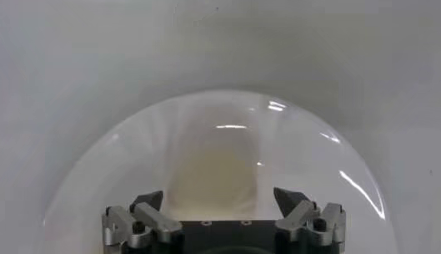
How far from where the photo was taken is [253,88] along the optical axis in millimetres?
258

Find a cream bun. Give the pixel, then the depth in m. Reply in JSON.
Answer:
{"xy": [217, 170], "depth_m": 0.247}

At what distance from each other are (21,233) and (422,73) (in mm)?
408

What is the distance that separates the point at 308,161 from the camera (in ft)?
0.835

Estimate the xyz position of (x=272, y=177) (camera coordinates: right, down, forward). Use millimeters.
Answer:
(47, 46, 255)

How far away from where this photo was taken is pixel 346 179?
10.07 inches

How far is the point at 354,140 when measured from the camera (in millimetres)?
273

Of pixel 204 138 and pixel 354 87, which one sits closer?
pixel 204 138

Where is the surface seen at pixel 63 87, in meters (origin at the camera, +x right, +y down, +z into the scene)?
(-0.138, -0.035, 0.234)

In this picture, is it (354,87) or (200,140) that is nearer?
(200,140)

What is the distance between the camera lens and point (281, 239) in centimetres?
14.9

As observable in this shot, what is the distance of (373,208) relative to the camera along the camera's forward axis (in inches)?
10.22

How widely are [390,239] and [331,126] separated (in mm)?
122

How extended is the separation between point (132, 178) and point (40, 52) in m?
0.135

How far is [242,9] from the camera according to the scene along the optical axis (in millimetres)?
256

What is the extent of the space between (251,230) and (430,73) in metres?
0.258

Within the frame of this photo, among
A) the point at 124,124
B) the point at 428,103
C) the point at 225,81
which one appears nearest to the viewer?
the point at 124,124

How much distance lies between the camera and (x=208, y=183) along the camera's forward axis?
0.811ft
